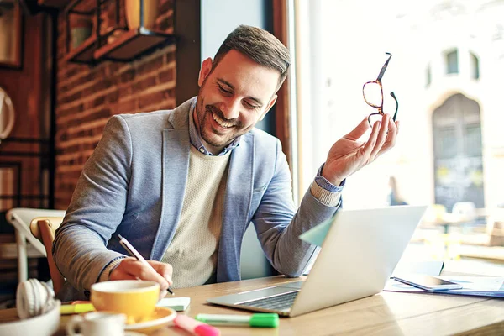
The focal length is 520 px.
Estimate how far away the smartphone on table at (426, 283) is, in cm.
122.7
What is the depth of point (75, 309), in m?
0.916
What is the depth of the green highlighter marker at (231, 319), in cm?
85.7
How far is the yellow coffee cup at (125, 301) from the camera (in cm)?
78.1
